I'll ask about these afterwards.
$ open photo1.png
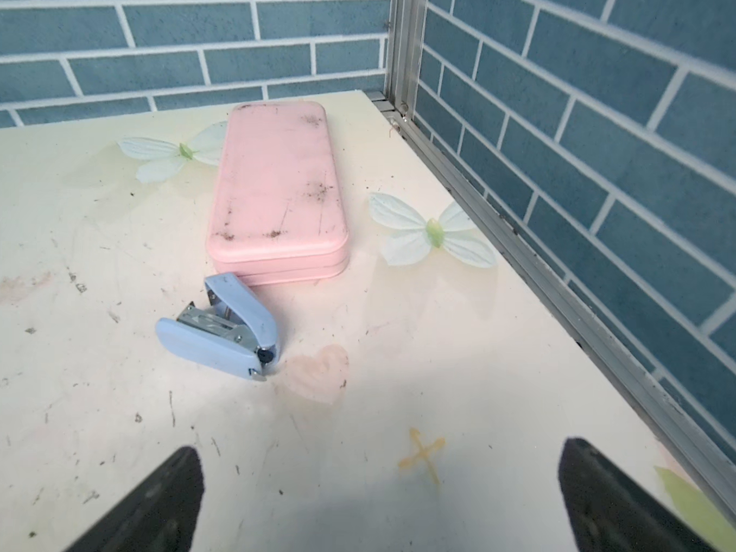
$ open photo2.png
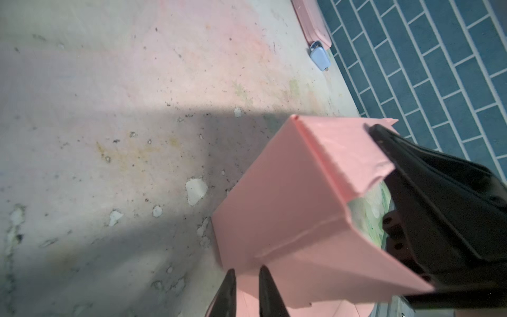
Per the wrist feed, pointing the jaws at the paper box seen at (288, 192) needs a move up.
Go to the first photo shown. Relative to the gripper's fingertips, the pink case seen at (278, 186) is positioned 67 millimetres to the left, 7 millimetres up and 195 millimetres forward.
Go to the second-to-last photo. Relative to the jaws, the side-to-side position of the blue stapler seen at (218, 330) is 79 millimetres to the left.
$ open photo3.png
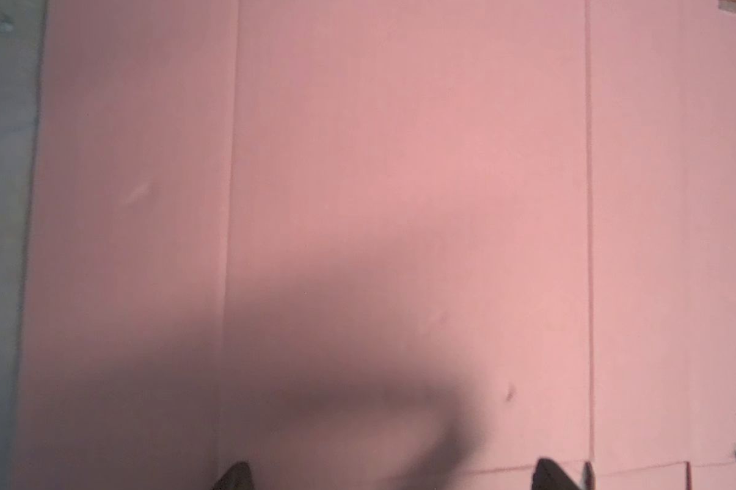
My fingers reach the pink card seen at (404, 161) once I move 5 millimetres to the right, 55 millimetres up and 50 millimetres forward.
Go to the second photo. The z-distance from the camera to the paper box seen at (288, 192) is 78 millimetres.
